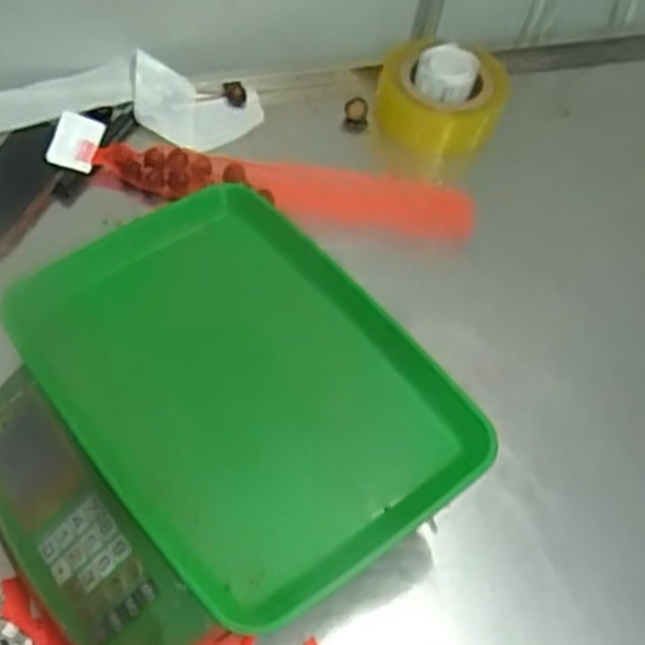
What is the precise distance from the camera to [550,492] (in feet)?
2.109

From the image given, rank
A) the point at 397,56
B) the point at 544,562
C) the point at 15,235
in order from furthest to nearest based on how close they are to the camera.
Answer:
the point at 397,56, the point at 15,235, the point at 544,562

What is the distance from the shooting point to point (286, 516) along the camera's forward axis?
0.496 m

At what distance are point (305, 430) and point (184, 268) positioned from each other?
0.157 meters

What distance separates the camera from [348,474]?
52.2 centimetres

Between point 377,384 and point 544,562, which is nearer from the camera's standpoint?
point 377,384

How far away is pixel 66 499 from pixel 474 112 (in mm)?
565

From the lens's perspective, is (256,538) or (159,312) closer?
(256,538)

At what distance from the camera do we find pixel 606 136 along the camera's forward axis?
93.3 centimetres

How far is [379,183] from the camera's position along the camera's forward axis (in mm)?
802

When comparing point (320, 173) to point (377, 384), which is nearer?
point (377, 384)

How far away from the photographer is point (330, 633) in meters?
0.547

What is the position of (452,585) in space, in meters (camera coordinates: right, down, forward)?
(0.092, 0.191, 0.593)

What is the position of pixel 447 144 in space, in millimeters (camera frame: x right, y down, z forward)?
(124, -181, 867)

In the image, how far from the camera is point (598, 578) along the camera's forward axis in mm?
611

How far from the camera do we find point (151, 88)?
83.1 centimetres

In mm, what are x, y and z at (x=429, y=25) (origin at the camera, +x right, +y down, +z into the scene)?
(125, -364, 1042)

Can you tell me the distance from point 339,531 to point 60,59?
0.653 metres

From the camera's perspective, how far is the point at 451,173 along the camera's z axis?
2.878 ft

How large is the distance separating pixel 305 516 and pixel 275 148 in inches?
18.06

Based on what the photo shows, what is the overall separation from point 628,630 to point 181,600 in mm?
326

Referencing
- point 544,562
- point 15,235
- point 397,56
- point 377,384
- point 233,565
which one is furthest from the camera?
point 397,56

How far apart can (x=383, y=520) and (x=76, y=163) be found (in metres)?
0.474
